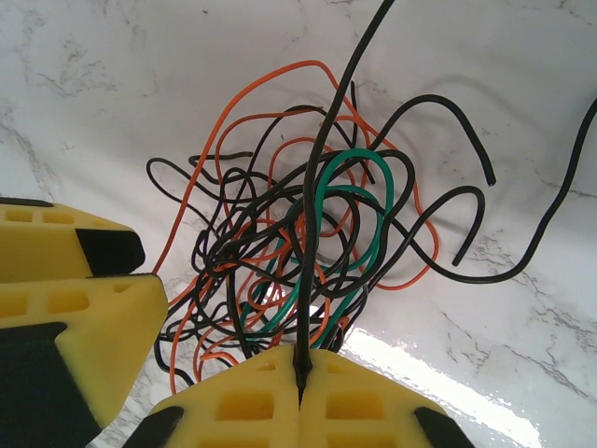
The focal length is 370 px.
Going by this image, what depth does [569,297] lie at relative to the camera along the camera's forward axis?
0.15 metres

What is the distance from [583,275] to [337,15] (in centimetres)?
15.4

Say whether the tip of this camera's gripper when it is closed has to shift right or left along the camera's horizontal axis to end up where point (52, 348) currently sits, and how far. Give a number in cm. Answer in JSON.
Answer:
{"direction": "left", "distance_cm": 5.4}

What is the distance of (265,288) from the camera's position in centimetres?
20.2

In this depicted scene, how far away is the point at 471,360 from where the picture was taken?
6.47 inches

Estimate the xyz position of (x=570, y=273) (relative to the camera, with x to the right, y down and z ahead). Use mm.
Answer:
(108, 18, 145)

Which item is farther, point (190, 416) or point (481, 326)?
point (481, 326)

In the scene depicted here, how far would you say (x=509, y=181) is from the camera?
0.15m

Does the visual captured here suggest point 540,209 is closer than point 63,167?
Yes

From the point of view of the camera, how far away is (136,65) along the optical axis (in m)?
0.23

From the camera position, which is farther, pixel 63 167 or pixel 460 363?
pixel 63 167

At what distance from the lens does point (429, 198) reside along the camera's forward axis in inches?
6.47

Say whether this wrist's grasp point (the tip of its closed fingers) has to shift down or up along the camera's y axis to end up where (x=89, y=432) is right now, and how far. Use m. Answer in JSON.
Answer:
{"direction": "down", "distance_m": 0.017}

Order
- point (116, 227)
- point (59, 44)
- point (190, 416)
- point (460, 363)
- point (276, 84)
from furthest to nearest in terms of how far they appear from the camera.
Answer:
1. point (59, 44)
2. point (276, 84)
3. point (460, 363)
4. point (116, 227)
5. point (190, 416)

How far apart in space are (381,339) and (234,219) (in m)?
0.10

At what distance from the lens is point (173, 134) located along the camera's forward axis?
8.70 inches

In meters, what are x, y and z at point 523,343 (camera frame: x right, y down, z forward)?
(0.095, 0.050, 0.155)

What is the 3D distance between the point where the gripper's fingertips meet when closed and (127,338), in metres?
0.05

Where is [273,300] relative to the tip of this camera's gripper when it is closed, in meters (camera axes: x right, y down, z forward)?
(-0.014, 0.005, 0.110)

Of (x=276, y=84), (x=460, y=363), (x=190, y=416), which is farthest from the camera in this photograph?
(x=276, y=84)

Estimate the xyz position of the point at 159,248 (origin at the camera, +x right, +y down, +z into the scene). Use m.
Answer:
(-0.089, 0.014, 0.236)

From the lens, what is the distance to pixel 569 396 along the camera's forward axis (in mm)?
150

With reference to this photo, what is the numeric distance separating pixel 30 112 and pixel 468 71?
0.990 feet

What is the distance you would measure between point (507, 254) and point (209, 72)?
0.18 m

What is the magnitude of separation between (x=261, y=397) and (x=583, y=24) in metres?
0.17

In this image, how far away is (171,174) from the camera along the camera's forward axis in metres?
0.23

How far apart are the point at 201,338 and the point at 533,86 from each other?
21.4 centimetres
